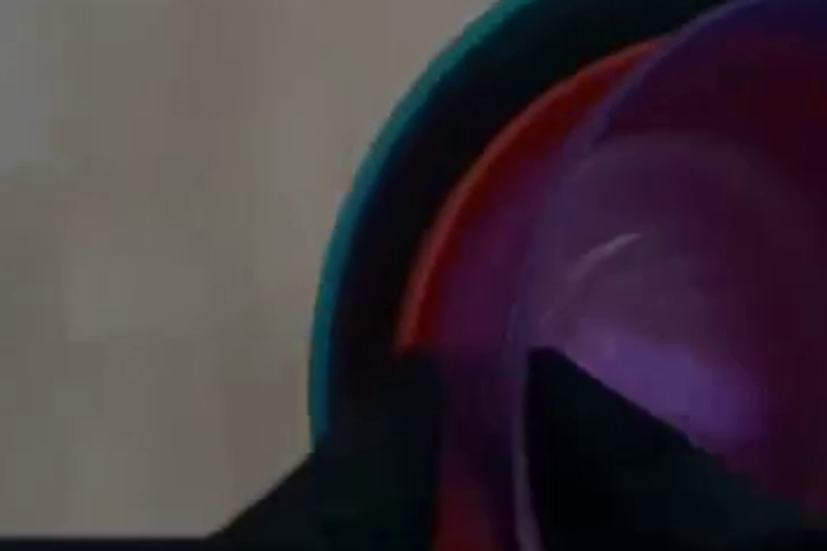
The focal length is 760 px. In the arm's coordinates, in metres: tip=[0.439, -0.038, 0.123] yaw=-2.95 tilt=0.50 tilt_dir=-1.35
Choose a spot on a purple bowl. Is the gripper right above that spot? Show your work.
Purple bowl: pixel (741, 286)
Where the gripper would land: (435, 356)
Error right in the image ≈ 0.061 m
Error up in the image ≈ 0.016 m
Image right, in the arm's axes = (cos(yaw), sin(yaw)) = (cos(-2.95), sin(-2.95)) = (-0.982, -0.190)
Image up, in the arm's axes = (-sin(yaw), cos(yaw)) = (0.190, -0.982)
Move = error right · image right + error up · image up = 0.061 · (-0.982, -0.190) + 0.016 · (0.190, -0.982) = (-0.057, -0.027) m
Target = tip + move = (0.439, -0.038) + (-0.057, -0.027) = (0.382, -0.065) m
Distance to move = √((-0.057)² + (-0.027)²) = 0.063 m
Lined up (within 0.02 m)? 0.063 ≥ 0.02, so no
